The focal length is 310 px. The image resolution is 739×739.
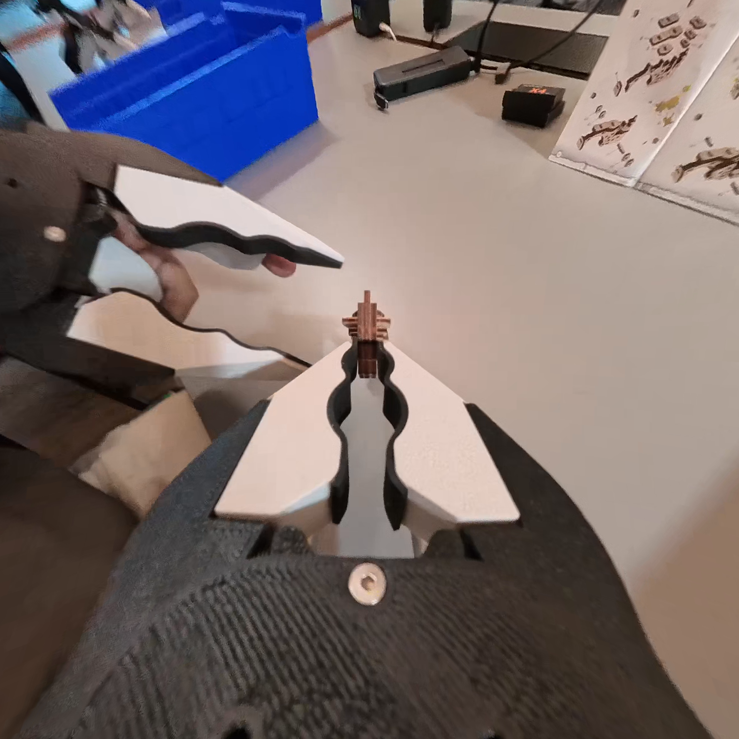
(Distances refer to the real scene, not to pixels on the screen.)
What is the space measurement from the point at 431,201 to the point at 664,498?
12.13 inches

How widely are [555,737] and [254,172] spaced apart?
0.522 m

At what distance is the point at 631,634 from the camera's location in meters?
0.048

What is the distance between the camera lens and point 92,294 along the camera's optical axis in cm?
13.2

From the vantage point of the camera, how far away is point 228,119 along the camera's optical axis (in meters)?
0.376

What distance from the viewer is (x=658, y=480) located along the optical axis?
0.175 meters

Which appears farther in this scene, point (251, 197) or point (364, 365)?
point (251, 197)

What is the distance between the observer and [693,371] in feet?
0.653

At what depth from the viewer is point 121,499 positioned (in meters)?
0.285

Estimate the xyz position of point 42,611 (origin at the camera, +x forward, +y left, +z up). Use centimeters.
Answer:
(17.4, 18.3, -13.6)

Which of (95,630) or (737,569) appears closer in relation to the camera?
(95,630)

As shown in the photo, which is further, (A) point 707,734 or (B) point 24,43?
(B) point 24,43

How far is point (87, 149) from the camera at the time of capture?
128mm

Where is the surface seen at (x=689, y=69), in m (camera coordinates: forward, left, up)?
(0.238, -0.245, 0.230)

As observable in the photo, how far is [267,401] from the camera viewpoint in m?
0.094

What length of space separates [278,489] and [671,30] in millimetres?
418

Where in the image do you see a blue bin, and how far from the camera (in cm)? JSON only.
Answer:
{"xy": [208, 92], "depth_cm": 34.4}

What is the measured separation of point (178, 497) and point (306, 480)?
27 mm
